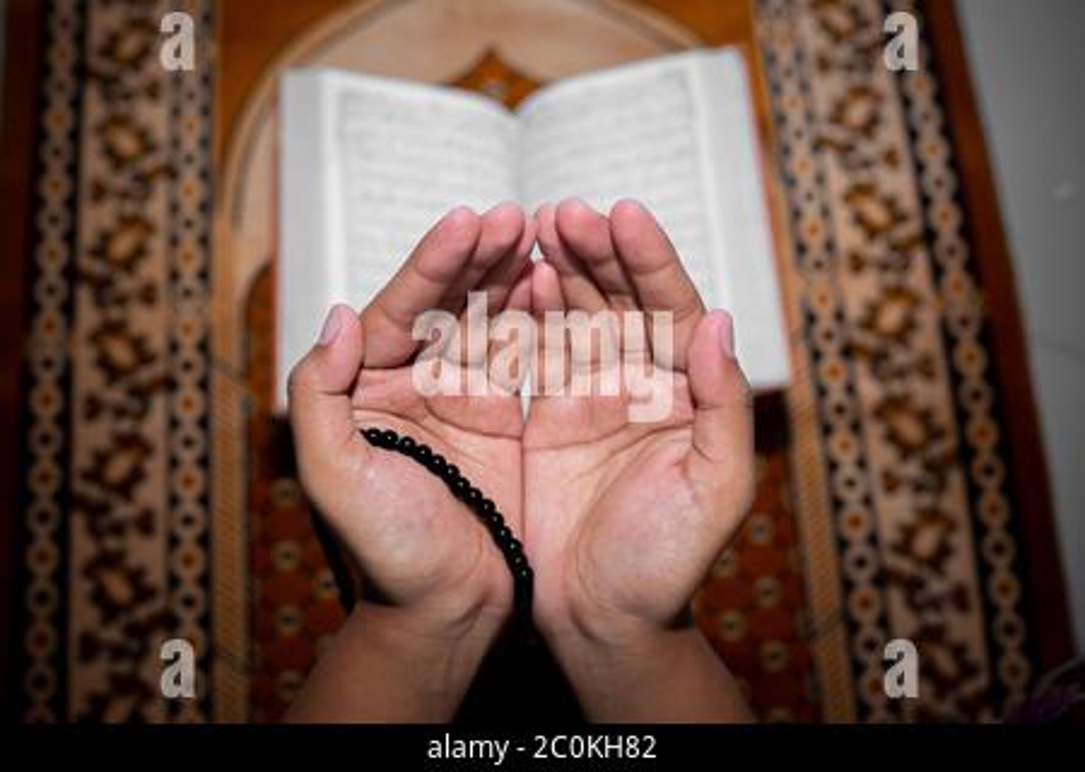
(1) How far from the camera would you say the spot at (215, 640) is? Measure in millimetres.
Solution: 648 millimetres
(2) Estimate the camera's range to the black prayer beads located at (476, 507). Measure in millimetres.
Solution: 454 millimetres
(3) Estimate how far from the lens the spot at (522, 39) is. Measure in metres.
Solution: 0.719 metres
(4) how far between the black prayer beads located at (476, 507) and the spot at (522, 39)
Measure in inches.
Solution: 15.0 inches
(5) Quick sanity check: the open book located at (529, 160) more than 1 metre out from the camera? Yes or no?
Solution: no
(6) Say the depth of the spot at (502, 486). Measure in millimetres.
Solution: 468 millimetres
